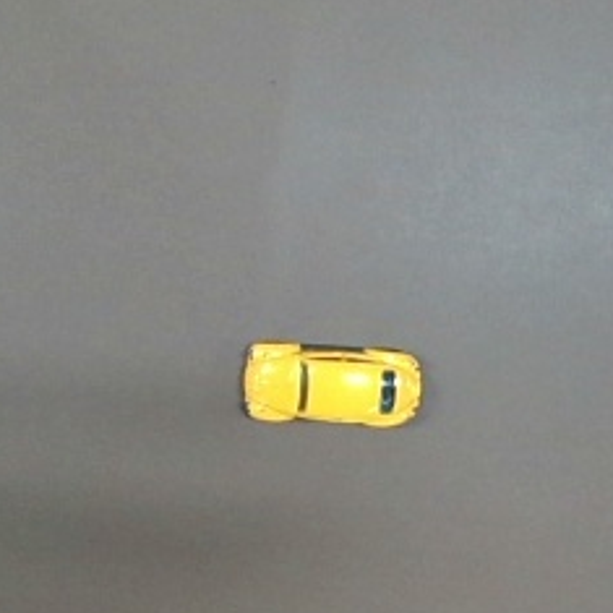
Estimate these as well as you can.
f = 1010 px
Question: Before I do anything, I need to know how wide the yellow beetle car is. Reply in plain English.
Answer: A grasp on the yellow beetle car requires a jaw opening of about 42 millimeters.

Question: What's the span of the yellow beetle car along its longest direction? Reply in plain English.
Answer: The object referred to as the yellow beetle car is roughly 103 millimeters long.

